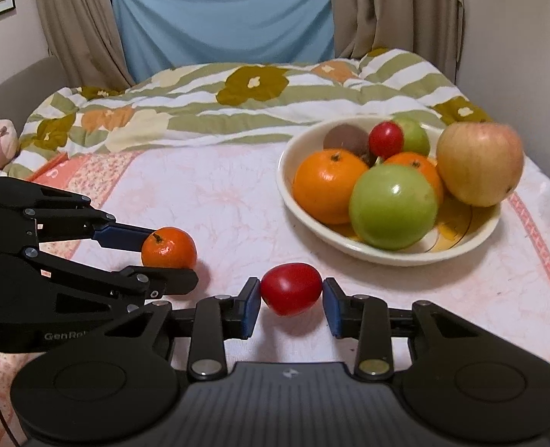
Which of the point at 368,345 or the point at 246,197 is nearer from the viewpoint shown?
the point at 368,345

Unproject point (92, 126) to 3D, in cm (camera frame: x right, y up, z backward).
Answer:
(-67.7, 35.1, -85.0)

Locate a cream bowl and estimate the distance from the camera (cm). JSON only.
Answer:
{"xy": [362, 249], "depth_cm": 16.6}

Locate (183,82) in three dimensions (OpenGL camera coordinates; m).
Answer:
(-0.378, 0.569, -1.017)

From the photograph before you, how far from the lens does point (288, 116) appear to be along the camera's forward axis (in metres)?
0.74

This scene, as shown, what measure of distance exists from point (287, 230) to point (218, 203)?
0.07 metres

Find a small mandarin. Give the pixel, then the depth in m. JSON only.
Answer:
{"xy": [168, 248], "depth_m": 0.171}

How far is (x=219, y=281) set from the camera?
201mm

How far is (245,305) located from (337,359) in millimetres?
82

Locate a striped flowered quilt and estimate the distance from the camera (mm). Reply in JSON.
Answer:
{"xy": [247, 96], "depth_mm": 832}

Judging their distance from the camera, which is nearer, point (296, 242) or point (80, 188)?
point (296, 242)

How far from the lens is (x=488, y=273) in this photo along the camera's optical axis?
173 mm

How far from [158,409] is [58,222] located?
148 mm

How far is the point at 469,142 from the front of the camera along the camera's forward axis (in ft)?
0.49

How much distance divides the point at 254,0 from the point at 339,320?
1.50 m

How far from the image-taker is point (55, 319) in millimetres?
78

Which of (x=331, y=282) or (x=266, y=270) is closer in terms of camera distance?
(x=331, y=282)

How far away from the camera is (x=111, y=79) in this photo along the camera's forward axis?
1224 millimetres

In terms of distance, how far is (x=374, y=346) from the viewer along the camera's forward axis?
6.5 centimetres

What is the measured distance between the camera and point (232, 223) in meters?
0.24

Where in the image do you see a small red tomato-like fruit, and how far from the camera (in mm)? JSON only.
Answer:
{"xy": [291, 287], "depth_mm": 134}
